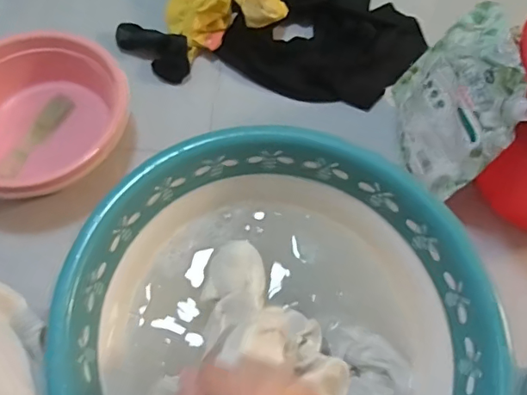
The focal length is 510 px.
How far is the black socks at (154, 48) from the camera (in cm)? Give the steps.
Edge pixels: (116, 44), (189, 62)
Real size ~ 15.0 cm
Size in the image = sqrt((189 - 116)**2 + (62 - 44)**2) = 75 px
Distance = focal length * real size / size in the image = 510 * 15.0 / 75 = 102.0 cm
